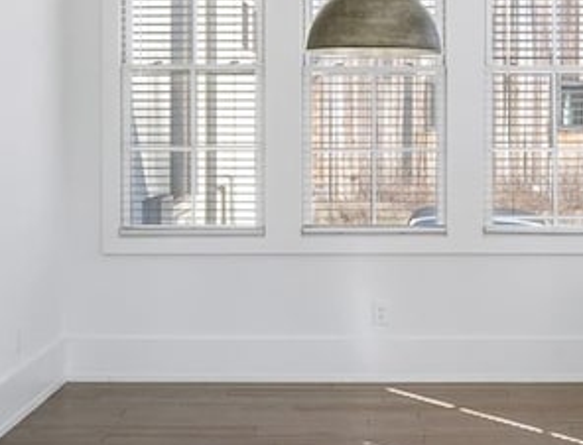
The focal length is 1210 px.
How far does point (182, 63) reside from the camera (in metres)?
6.81

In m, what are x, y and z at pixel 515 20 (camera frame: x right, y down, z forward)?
(1.25, -1.13, 6.67)

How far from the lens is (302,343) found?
680cm

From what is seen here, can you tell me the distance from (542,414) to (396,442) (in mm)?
889

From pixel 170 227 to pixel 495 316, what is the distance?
188cm

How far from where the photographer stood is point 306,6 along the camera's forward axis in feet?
22.0

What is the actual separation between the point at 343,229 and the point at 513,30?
146cm

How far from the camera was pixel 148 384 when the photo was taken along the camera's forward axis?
6757 millimetres

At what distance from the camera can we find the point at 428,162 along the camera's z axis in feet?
22.2

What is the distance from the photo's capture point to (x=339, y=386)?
6.65m

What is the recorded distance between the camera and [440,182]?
6748 millimetres

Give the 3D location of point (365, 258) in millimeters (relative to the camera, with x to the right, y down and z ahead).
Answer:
(414, 203, 6779)

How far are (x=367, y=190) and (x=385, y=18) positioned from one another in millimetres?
2238

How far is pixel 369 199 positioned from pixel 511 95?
0.99 metres

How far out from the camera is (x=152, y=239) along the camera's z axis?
22.4 ft

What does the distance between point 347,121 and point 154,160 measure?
3.63 feet

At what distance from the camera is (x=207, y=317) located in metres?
6.85

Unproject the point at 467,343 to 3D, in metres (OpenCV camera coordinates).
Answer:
(0.98, 0.67, 6.74)
